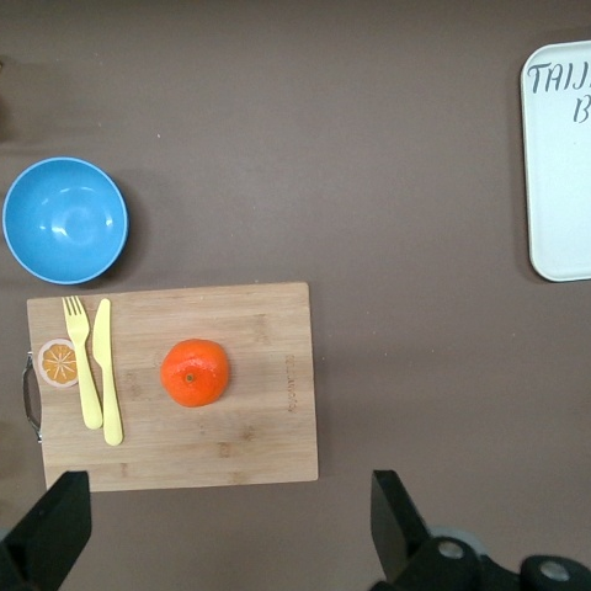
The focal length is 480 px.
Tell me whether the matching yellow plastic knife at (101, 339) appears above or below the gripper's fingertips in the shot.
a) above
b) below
a

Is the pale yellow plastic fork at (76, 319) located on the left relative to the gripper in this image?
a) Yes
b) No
a

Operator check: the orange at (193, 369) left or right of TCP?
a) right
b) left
b

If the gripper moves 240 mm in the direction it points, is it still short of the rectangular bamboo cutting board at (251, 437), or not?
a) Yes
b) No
a

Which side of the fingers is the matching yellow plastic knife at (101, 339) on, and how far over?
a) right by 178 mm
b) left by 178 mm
b

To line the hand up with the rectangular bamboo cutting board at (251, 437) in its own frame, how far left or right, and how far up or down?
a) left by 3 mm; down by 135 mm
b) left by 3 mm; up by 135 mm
a

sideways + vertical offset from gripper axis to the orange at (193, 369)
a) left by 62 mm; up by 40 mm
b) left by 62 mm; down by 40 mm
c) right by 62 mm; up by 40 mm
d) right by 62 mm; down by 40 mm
b

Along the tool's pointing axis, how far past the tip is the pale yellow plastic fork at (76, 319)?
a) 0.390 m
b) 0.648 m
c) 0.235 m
a

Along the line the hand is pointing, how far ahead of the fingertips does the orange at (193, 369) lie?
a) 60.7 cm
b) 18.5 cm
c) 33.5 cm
c

